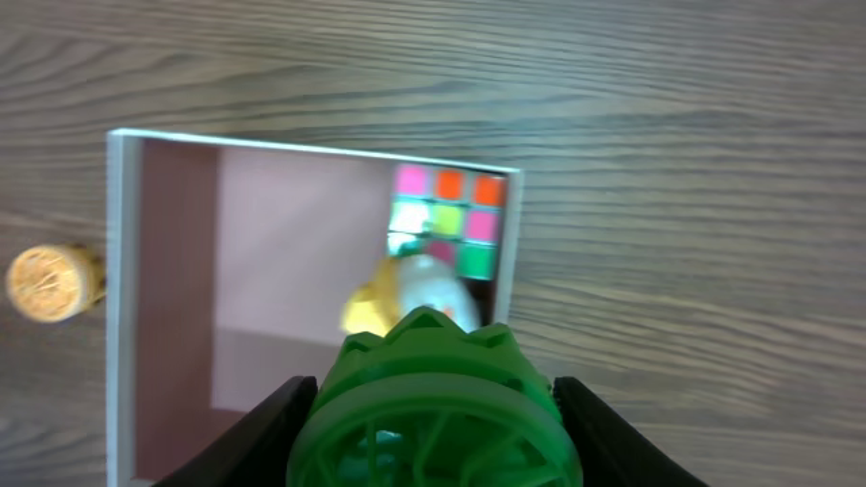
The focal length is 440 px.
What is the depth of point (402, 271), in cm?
20.7
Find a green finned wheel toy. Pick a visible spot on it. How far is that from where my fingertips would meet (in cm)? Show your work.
Where the fingertips would meet: at (428, 403), depth ≈ 9.5 cm
Green finned wheel toy: at (435, 414), depth ≈ 7.2 cm
Ahead = object depth − fingertip depth = 7.2 − 9.5 = -2.3 cm
Right of the fingertips ≈ 0.1 cm
Down from the fingertips ≈ -0.6 cm
Straight-line distance = √(ahead² + right² + down²) = √((-2.3)² + 0.1² + (-0.6)²) = 2.4 cm
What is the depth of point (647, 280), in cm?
28.4
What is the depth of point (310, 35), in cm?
28.2
